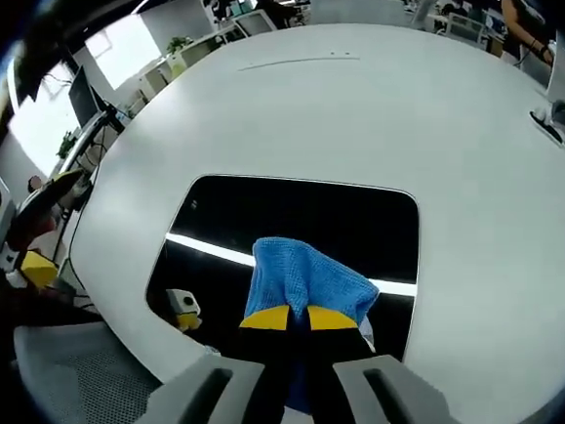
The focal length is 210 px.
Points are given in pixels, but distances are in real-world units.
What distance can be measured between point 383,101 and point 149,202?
35.0 centimetres

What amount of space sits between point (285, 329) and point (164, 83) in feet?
16.845

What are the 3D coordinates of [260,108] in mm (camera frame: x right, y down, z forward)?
(-34, -156, 281)

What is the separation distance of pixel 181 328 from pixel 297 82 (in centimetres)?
38.3

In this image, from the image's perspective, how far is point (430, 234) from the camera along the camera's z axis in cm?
12.8

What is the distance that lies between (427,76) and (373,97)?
0.178m

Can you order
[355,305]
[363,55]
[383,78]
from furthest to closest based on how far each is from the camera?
[363,55], [383,78], [355,305]

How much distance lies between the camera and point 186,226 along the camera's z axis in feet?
0.633

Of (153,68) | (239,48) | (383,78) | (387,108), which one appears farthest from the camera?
(153,68)

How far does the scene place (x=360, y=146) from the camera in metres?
0.192

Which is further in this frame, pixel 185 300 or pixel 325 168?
pixel 325 168

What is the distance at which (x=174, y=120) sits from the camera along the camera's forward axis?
14.57 inches

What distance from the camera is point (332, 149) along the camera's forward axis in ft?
0.651

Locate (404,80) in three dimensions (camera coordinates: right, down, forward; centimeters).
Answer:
(20.7, -22.5, 25.1)

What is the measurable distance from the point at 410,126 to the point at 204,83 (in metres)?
0.526

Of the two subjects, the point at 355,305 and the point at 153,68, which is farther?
the point at 153,68

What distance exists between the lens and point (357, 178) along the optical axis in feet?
0.566

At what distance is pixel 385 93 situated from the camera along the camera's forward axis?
237mm

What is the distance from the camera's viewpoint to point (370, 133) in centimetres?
19.9

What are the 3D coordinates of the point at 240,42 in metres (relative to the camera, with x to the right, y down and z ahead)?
(-0.221, -0.882, 0.781)

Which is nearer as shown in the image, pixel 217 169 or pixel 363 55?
pixel 217 169

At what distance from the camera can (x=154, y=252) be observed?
193 millimetres

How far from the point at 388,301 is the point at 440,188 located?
11.4 centimetres
